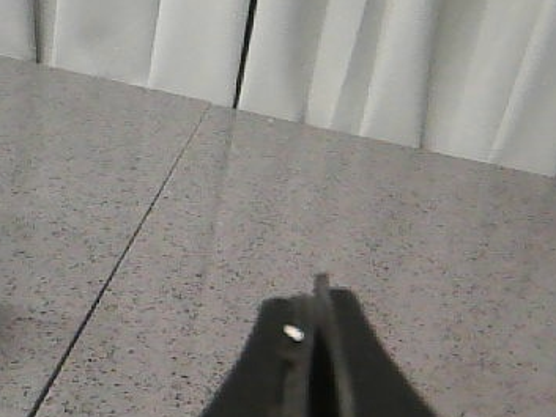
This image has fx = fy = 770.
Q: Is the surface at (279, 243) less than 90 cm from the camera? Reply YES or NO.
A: YES
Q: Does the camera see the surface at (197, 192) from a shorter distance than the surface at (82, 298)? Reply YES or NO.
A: NO
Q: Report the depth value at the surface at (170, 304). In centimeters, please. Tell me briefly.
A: It's roughly 46.5 cm from the lens.
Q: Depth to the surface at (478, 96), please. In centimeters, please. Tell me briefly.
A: Its depth is about 74.1 cm.
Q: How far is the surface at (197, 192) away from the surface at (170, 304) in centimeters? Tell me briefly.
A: Just about 14.6 cm.
